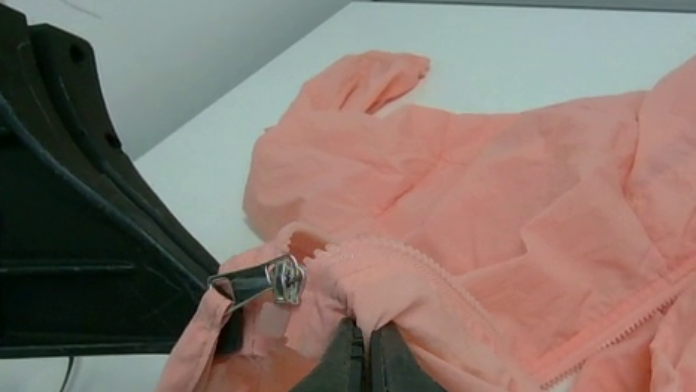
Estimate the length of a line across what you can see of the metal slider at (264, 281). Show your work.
Physical size ≈ 2.6 cm
Edge pixels: (212, 287), (304, 278)
Apparent size = √((304 - 212)² + (287 - 278)²) = 92 px
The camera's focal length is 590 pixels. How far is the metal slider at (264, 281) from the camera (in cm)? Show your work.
Distance = focal length · physical size / apparent size = 590 · 2.6 / 92 = 16.7 cm
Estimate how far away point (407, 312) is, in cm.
14.3
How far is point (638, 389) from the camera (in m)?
0.317
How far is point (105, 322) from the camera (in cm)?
16.8
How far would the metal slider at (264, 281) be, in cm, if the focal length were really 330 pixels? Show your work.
Distance = focal length · physical size / apparent size = 330 · 2.6 / 92 = 9.3 cm
